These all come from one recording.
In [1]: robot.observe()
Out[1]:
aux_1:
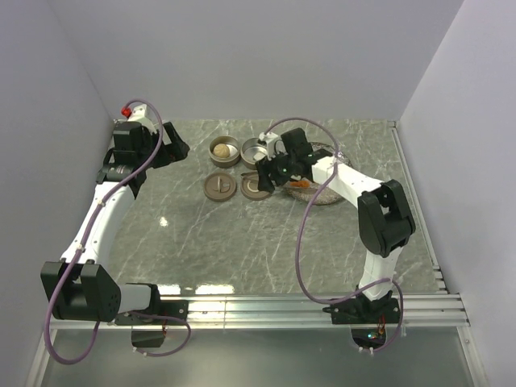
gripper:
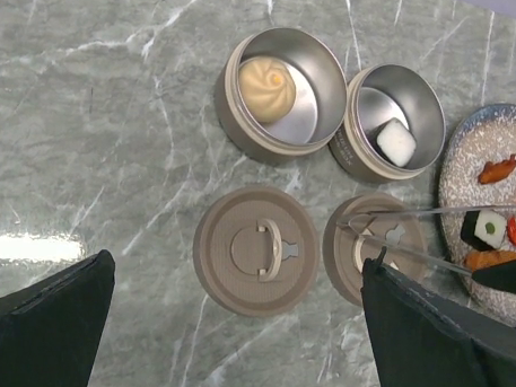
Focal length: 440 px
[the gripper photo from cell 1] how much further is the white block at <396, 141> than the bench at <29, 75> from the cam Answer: The white block at <396, 141> is farther by 3.7 inches.
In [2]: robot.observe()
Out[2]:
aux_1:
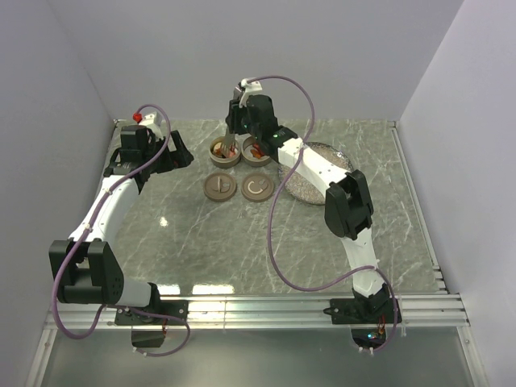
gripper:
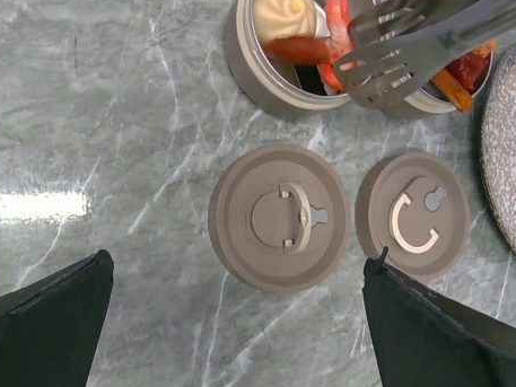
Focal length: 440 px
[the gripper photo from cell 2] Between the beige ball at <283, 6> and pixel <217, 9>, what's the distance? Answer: Roughly 2.3 inches.
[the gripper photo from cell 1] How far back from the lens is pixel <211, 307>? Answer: 14.9 inches, roughly.
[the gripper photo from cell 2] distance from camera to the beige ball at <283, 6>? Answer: 12.8 inches or so.
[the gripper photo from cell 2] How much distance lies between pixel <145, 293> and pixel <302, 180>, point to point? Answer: Around 5.9 inches.
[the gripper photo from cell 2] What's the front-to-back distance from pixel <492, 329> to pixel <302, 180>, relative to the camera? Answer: That's about 10.6 inches.
